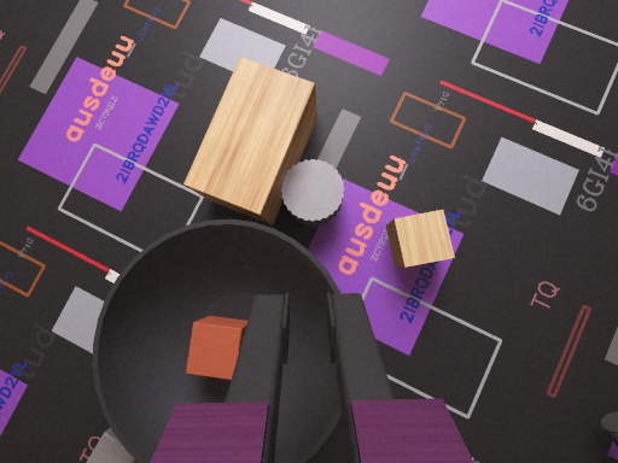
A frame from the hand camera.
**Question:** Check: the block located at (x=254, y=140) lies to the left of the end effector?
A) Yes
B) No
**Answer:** A

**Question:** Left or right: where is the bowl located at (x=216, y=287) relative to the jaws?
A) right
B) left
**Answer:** B

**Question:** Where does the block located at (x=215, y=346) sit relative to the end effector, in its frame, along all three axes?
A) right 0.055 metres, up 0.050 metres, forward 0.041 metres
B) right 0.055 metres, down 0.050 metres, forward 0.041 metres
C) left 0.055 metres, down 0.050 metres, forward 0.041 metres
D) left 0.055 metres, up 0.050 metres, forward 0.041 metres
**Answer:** C

